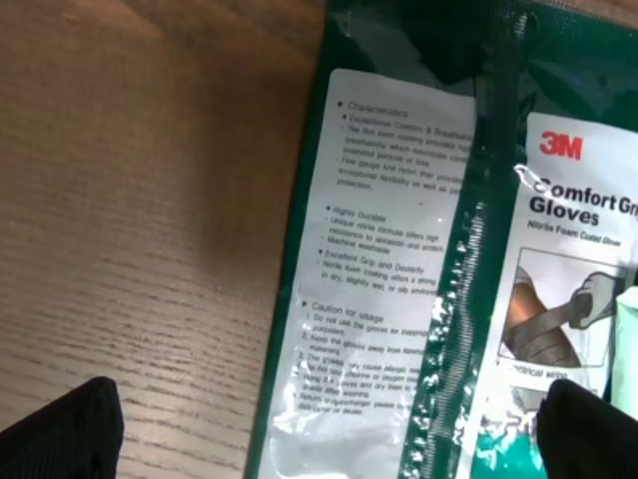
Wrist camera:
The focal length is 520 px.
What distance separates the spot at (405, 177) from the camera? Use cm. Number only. 17.6
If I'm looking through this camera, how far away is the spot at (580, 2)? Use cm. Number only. 18.9
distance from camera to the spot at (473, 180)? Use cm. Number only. 17.6
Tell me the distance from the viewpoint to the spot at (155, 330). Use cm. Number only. 18.6
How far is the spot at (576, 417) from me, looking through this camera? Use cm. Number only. 8.3
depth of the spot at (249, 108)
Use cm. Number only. 18.3
